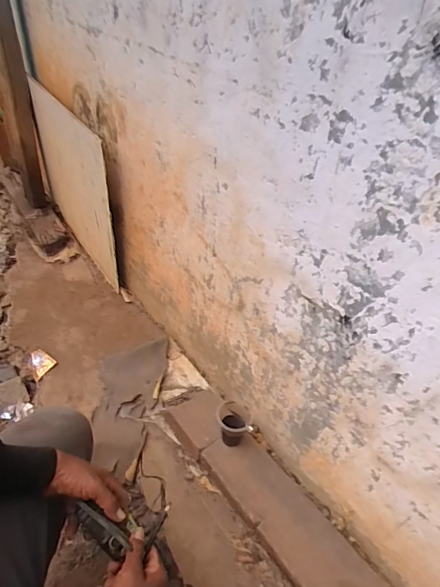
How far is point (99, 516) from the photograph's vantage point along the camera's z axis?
19.40 inches

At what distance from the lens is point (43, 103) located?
1252 millimetres

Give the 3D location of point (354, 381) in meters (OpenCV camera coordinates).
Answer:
(0.200, 0.134, 0.602)

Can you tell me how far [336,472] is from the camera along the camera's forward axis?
2.375 feet

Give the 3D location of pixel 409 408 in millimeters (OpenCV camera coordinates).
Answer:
(251, 153, 538)

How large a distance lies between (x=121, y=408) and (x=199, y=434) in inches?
8.73

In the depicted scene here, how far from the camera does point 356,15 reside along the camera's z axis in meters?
0.415

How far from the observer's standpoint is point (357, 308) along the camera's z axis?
0.547 m

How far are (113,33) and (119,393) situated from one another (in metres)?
0.819

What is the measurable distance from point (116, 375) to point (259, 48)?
816 mm

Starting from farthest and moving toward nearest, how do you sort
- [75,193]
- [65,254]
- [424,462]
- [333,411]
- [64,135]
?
[65,254] > [75,193] > [64,135] > [333,411] > [424,462]

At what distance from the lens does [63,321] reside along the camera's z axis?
1199 millimetres

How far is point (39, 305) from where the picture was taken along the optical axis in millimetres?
1251

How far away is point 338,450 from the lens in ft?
2.274

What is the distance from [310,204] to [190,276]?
412 millimetres

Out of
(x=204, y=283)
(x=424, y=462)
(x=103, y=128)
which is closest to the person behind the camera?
(x=424, y=462)

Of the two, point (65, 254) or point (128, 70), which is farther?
point (65, 254)

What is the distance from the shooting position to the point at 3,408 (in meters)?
1.004

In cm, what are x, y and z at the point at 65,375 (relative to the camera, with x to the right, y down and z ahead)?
(-42.0, 22.4, 103.0)

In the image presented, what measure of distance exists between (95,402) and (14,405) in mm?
240

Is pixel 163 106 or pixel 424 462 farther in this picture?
pixel 163 106

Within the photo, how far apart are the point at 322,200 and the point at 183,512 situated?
2.203 ft

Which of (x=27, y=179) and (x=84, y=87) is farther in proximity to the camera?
(x=27, y=179)
